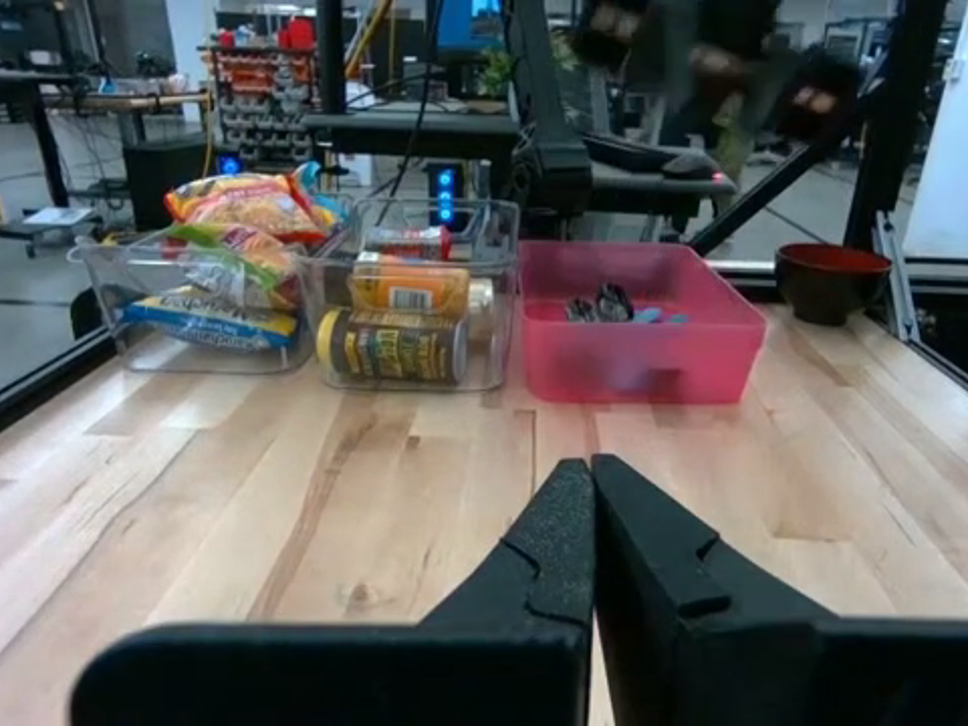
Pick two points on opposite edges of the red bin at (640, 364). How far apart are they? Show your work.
Real span ~ 18.6 cm
Opposite edges: (523, 322), (765, 322)
Apparent span = 765 - 523 = 242 px
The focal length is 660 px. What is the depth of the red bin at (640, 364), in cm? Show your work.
Depth = focal length * real span / apparent span = 660 * 18.6 / 242 = 50.7 cm
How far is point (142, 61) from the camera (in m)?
4.092
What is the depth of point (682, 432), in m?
0.467
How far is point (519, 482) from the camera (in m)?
0.401
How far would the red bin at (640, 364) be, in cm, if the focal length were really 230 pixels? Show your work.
Depth = focal length * real span / apparent span = 230 * 18.6 / 242 = 17.7 cm
